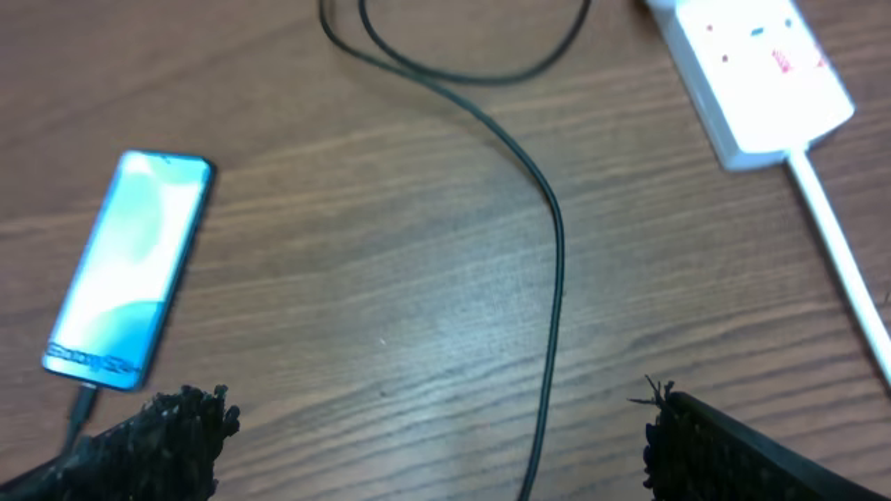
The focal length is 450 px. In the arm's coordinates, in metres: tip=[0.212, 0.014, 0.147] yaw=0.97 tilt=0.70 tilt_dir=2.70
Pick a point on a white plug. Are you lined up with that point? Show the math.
White plug: pixel (771, 99)
Where the gripper would land if lowered straight down: (482, 386)
Error right in the picture ≈ 0.158 m
Error up in the picture ≈ 0.147 m
Picture right, in the arm's axes = (cos(yaw), sin(yaw)) = (cos(0.97), sin(0.97)) = (0.565, 0.825)
Picture up, in the arm's axes = (-sin(yaw), cos(yaw)) = (-0.825, 0.565)
Move = error right · picture right + error up · picture up = 0.158 · (0.565, 0.825) + 0.147 · (-0.825, 0.565) = (-0.032, 0.213) m
Goal = tip + move = (0.212, 0.014) + (-0.032, 0.213) = (0.180, 0.227) m
Distance to move = √((-0.032)² + 0.213²) = 0.215 m
Lined up (within 0.02 m)? 0.215 ≥ 0.02, so no
